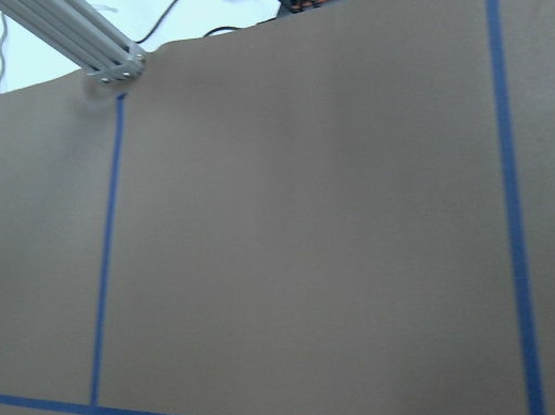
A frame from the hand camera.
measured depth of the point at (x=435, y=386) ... 14.8 inches.
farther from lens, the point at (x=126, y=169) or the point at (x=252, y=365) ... The point at (x=126, y=169).
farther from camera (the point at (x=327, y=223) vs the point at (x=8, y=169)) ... The point at (x=8, y=169).
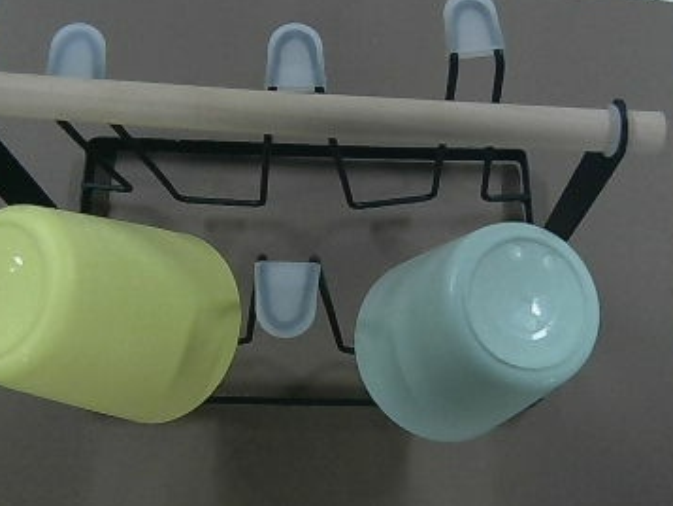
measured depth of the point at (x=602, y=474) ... 16.4 inches.
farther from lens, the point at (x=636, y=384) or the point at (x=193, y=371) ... The point at (x=636, y=384).
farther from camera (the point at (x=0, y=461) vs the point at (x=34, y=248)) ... The point at (x=0, y=461).
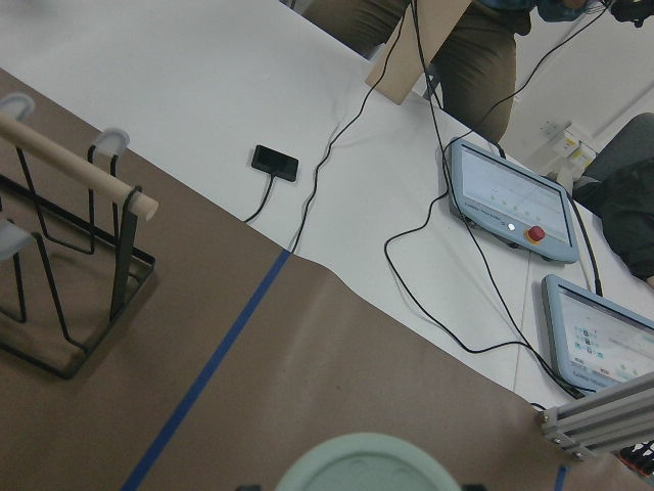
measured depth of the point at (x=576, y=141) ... 87.7 inches.
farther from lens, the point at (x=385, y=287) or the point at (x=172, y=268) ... The point at (x=385, y=287).
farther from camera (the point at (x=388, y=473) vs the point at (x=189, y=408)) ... The point at (x=189, y=408).
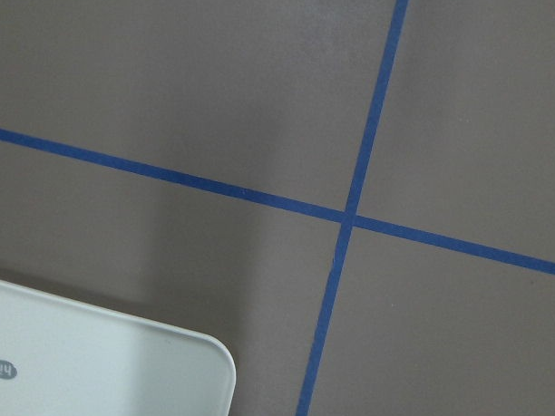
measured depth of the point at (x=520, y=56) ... 14.1 inches.
